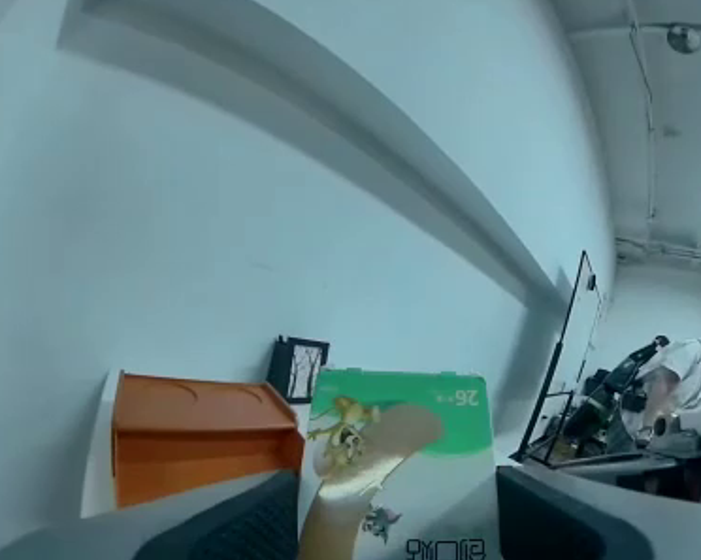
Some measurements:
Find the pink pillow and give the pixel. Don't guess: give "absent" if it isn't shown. absent
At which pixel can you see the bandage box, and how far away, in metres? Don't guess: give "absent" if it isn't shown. column 400, row 477, 0.08 meters
